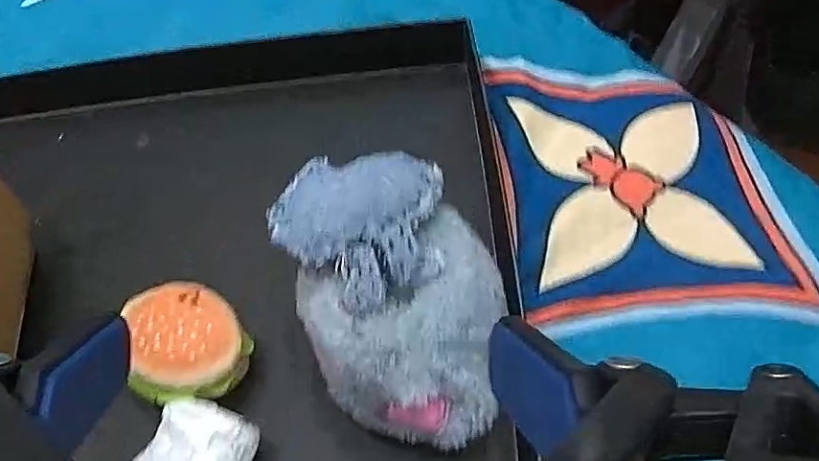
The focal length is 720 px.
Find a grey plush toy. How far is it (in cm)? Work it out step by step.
Position in the image: (397, 296)
Endpoints: (347, 164), (459, 448)
Size in pixels = √((459 - 347)² + (448 - 164)²) = 305 px
Real size ≈ 10.5 cm
Distance from the camera = focal length · real size / size in pixels = 720 · 10.5 / 305 = 24.8 cm
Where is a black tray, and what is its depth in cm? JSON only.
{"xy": [147, 171], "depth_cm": 36.1}
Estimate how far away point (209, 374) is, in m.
0.255
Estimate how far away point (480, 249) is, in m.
0.244
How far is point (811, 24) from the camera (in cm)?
59.1
